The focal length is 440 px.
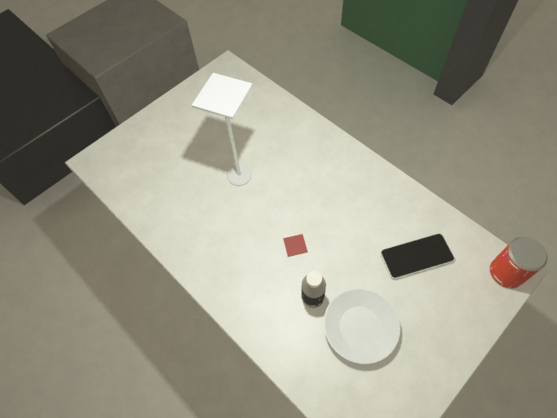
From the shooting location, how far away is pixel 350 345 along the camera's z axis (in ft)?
2.97

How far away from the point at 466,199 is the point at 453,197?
5.3 cm

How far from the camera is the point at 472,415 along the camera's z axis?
1.44 metres

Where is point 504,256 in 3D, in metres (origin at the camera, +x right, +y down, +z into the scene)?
(0.460, 0.096, 0.898)

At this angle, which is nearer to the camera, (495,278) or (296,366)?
(296,366)

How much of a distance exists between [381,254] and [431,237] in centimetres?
12.6

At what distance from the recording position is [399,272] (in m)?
0.97

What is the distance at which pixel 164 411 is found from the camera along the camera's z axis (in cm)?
148.8

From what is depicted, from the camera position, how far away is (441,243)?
1.00 metres

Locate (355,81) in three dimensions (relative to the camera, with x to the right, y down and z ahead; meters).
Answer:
(0.386, -0.637, 2.190)

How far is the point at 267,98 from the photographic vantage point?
49.27 inches

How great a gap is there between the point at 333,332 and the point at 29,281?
1361 millimetres

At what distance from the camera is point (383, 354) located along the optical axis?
0.88m

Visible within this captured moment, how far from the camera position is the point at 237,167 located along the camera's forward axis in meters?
1.08

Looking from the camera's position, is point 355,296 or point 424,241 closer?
point 355,296

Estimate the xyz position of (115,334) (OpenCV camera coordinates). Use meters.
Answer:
(-0.592, 0.456, 1.621)

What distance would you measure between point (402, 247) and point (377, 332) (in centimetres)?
20.4

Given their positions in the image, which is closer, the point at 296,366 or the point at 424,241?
the point at 296,366

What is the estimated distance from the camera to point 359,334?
0.91 m

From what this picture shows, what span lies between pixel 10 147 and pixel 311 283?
145.6 centimetres

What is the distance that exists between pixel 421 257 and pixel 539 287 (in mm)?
939
